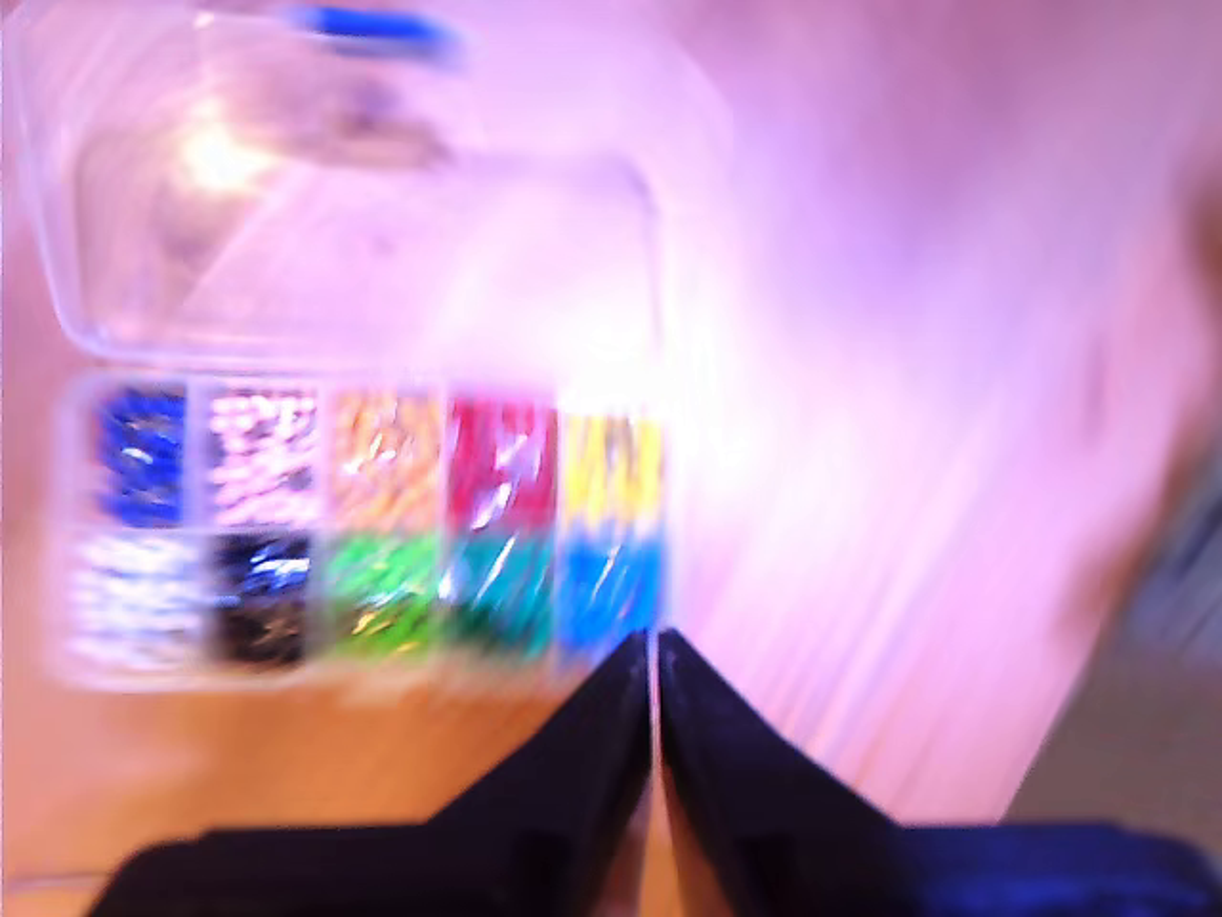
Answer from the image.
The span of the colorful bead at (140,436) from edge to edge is 1.7 cm.
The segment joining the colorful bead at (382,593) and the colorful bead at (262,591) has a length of 2.5 cm.
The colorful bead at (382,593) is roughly 2.2 cm across.
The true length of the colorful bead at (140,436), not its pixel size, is 2.9 cm.
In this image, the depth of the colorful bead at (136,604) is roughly 18.1 cm.
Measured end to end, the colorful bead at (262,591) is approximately 2.7 cm.
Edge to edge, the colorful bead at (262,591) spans 1.8 cm.
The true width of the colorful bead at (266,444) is 2.0 cm.
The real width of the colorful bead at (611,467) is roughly 2.2 cm.
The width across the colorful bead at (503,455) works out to 2.3 cm.
